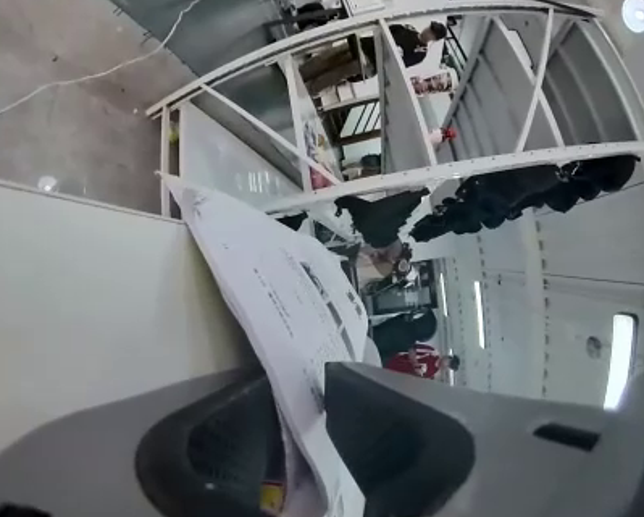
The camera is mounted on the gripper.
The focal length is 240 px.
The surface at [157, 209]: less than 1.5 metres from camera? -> yes
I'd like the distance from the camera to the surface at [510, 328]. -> Its depth is about 3.406 metres.
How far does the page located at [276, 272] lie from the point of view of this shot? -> The page located at [276, 272] sits about 0.131 metres away.
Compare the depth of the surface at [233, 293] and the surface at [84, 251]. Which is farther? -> The more distant is the surface at [233, 293].
